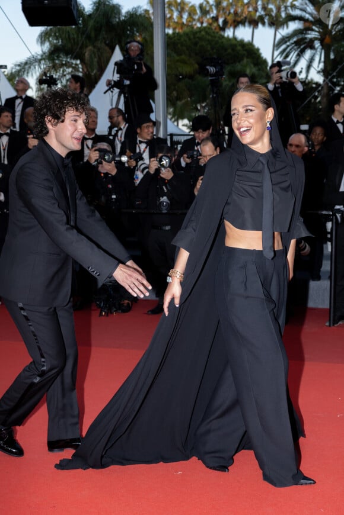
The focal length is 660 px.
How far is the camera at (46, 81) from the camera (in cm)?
973.4
